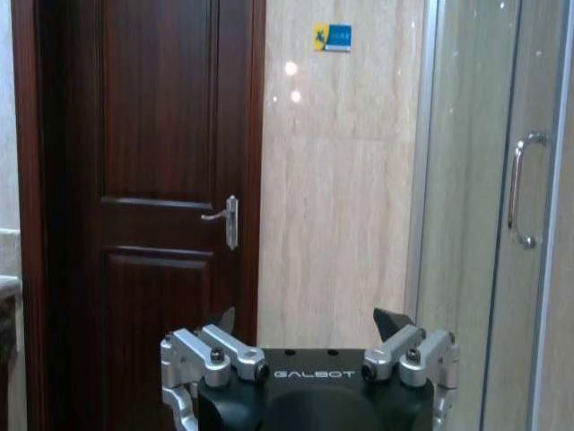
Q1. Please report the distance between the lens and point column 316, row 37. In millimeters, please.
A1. 945 mm

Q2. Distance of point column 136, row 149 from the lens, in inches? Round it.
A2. 42 in

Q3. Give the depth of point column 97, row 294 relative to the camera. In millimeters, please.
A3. 1113 mm

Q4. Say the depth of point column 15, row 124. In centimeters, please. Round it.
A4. 100 cm

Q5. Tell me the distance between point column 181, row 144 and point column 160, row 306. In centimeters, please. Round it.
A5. 48 cm

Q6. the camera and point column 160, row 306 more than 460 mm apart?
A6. Yep

